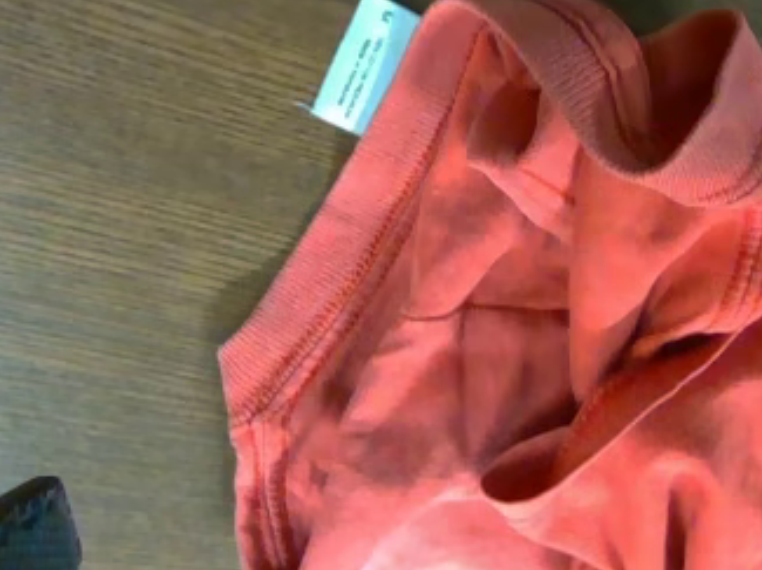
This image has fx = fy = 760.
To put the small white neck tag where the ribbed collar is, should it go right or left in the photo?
right
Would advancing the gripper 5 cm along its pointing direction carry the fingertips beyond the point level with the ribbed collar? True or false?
false
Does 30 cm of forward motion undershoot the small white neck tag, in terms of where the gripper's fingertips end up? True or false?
false
